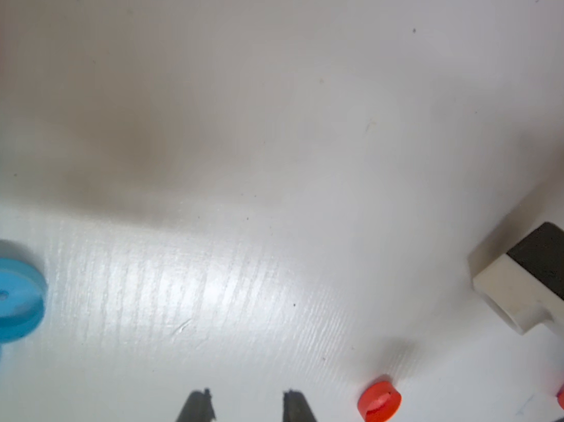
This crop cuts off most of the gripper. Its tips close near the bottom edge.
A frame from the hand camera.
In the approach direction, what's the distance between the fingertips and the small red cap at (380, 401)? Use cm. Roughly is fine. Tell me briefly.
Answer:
Looks like 8 centimeters.
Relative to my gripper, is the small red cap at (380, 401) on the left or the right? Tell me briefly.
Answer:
Right, no doubt.
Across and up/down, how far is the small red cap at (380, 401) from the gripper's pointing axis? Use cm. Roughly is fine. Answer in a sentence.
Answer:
The gripper should go 8 centimeters to the right and 10 centimeters down.
